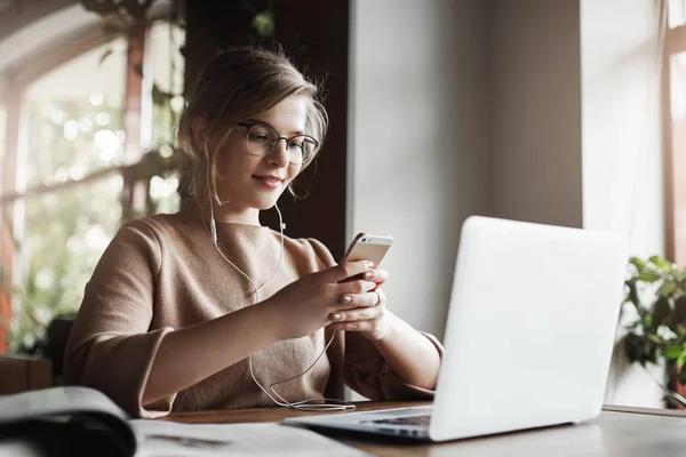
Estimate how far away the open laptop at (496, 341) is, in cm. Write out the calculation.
Edge pixels: (292, 418), (593, 418)
Actual size ≈ 32.8 cm
Size in pixels = 593 - 292 = 301 px
Focal length ≈ 780 px
Depth = focal length × actual size / size in pixels = 780 × 32.8 / 301 = 85.0 cm
